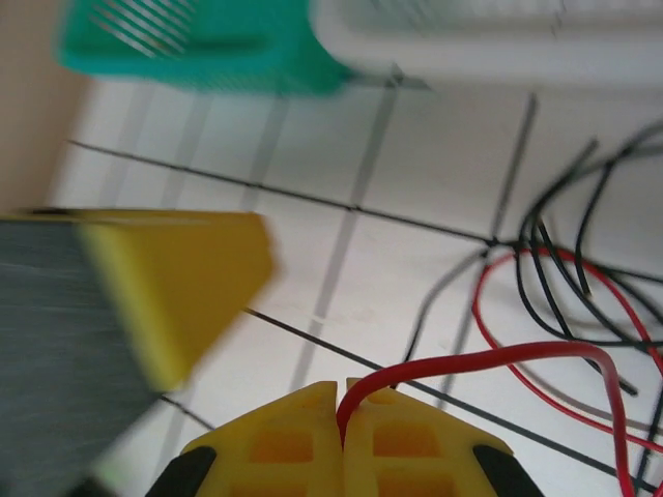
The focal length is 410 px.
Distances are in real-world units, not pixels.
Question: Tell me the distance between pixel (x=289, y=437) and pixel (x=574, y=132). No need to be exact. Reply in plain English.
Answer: Roughly 25 cm.

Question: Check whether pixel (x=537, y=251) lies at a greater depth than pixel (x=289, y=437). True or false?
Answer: True

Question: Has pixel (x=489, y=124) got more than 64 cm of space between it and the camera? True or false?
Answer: False

